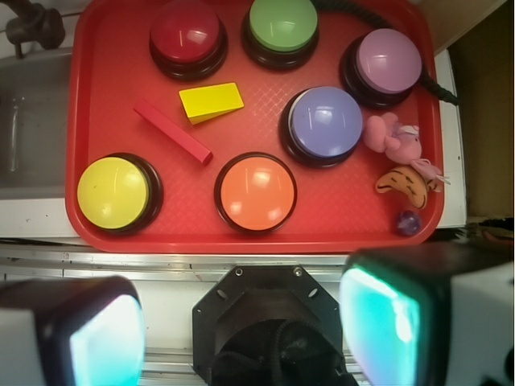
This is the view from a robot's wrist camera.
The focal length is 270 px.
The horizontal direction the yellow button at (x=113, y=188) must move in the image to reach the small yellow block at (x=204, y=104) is right.
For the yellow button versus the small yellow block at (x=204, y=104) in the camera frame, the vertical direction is down.
